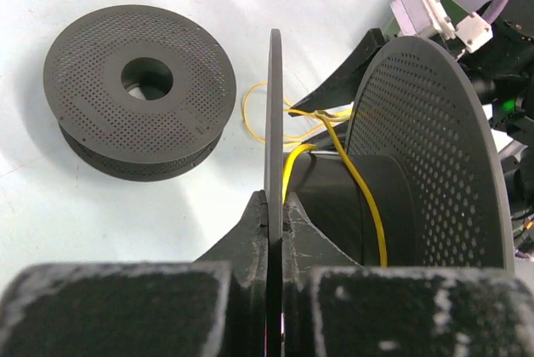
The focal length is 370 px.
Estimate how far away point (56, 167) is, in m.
0.40
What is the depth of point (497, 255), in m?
0.10
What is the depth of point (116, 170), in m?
0.41
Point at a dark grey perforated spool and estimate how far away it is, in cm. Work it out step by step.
Position in the image: (132, 46)
Edge pixels: (49, 50), (221, 130)
Size in pixels = √((221 − 49)² + (130 − 50)²) = 190 px
Actual size ≈ 19.3 cm
Depth = focal length × actual size ÷ size in pixels = 370 × 19.3 ÷ 190 = 37.6 cm
